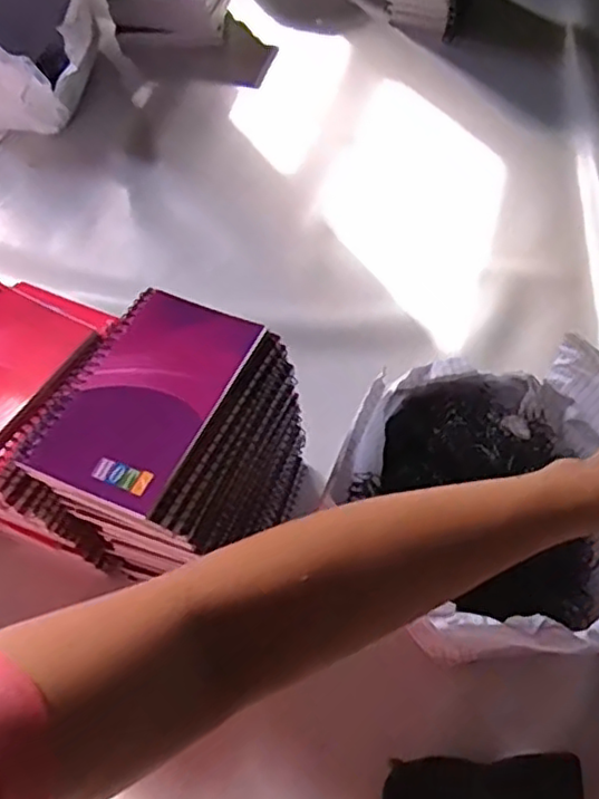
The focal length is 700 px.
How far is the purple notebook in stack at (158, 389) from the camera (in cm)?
38.4
